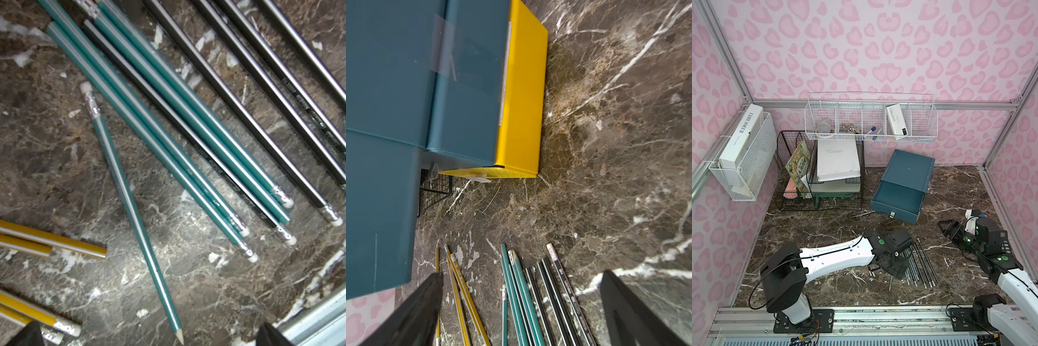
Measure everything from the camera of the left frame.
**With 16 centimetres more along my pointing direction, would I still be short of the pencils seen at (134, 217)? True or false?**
false

